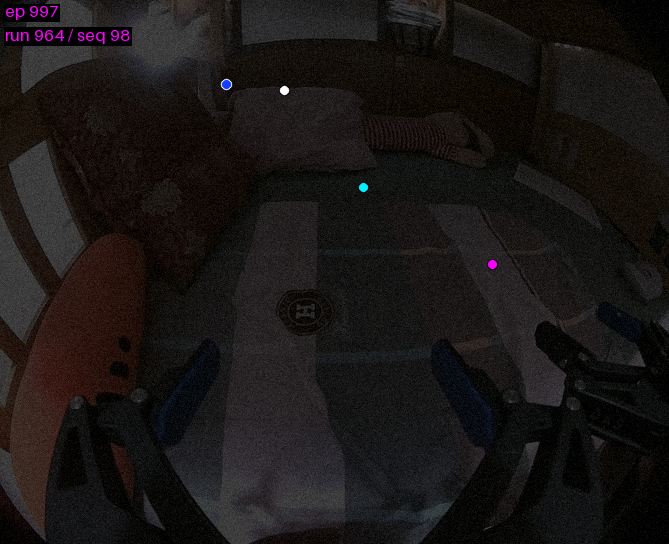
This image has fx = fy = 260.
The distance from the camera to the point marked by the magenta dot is 428 millimetres.
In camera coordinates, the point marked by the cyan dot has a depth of 665 millimetres.
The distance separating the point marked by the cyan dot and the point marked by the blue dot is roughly 906 millimetres.
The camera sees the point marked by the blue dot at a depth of 919 millimetres.
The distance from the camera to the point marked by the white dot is 802 millimetres.
